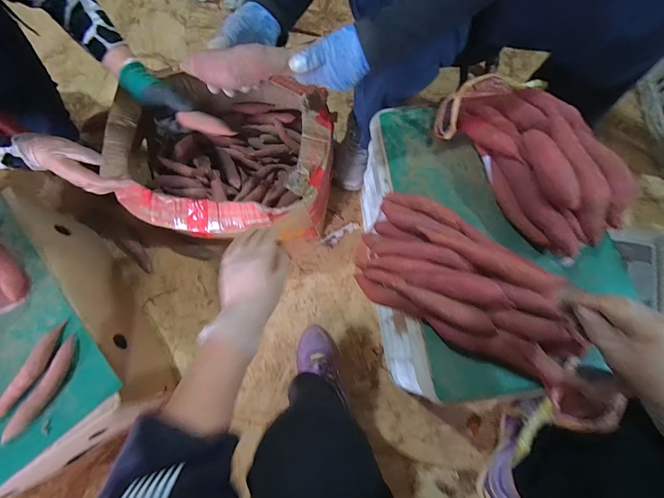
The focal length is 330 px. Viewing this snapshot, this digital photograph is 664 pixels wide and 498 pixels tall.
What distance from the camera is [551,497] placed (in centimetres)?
50.2

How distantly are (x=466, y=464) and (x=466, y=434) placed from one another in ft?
0.18

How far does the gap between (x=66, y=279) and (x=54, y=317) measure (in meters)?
0.07

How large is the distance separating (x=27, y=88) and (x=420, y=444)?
3.218 ft

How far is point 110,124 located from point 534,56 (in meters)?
1.03

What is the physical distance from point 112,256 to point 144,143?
11.01 inches

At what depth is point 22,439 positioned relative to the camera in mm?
496

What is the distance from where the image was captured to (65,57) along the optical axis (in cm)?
88.4

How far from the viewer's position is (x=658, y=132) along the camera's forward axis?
0.83 meters

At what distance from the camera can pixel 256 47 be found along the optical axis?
40.8 cm

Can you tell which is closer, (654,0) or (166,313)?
(654,0)

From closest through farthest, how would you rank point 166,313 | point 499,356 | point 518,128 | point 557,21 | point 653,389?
point 653,389 → point 499,356 → point 518,128 → point 557,21 → point 166,313

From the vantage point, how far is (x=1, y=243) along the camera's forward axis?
58.3 cm

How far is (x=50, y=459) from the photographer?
0.51m

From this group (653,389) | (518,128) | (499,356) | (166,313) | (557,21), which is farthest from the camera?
(166,313)

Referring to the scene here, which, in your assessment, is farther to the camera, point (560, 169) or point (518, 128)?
point (518, 128)

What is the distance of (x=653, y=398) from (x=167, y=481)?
42.3 cm

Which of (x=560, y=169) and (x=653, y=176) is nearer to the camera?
(x=560, y=169)

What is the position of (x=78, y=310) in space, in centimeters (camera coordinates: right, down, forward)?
(-43.7, 10.6, 57.3)

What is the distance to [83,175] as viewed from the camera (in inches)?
21.24

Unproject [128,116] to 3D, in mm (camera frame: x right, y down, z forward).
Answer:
(-409, -267, 670)

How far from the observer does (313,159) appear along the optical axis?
655mm

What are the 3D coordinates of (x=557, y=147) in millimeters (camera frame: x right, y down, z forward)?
(316, -142, 465)
